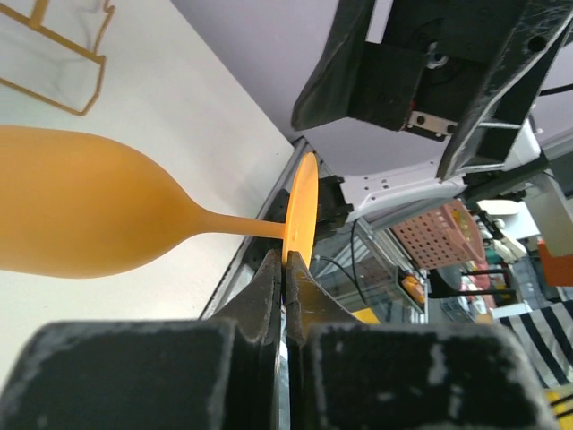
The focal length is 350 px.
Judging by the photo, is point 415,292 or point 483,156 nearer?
point 483,156

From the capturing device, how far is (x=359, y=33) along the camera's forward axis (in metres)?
0.205

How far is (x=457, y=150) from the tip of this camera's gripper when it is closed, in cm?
9.2

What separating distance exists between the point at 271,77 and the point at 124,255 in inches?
27.17

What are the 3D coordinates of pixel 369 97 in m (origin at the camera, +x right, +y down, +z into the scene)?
(0.054, -0.080, 0.236)

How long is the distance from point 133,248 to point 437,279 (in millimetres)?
1929

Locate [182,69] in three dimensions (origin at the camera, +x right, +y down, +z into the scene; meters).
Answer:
(-0.189, -0.259, 0.613)

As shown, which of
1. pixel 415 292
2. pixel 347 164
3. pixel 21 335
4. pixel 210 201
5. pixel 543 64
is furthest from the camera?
pixel 415 292

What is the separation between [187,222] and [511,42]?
0.586ft

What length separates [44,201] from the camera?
0.146m

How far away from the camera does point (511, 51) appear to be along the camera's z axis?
16.4 cm

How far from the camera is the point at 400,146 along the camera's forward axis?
80.4 centimetres

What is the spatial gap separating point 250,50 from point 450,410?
32.00 inches

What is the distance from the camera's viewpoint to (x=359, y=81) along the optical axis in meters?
0.236

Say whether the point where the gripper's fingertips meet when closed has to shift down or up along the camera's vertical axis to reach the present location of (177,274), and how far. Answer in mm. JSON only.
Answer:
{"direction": "down", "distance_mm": 57}

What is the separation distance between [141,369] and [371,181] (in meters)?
0.525

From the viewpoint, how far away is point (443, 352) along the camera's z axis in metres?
0.033

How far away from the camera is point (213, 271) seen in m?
0.489

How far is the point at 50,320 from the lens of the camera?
1.061 ft

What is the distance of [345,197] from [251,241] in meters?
0.168

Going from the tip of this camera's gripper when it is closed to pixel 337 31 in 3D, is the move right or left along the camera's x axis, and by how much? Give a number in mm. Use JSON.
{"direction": "right", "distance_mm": 30}

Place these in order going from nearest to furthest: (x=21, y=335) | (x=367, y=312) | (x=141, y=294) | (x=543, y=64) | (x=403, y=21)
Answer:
(x=543, y=64), (x=403, y=21), (x=21, y=335), (x=141, y=294), (x=367, y=312)

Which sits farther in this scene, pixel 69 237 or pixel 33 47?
pixel 33 47

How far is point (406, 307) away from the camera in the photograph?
0.899m

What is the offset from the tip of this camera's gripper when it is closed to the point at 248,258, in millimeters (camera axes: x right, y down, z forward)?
(-61, 48, 395)

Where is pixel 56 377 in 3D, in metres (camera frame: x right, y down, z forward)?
(-0.021, 0.015, 0.031)

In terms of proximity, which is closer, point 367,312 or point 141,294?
point 141,294
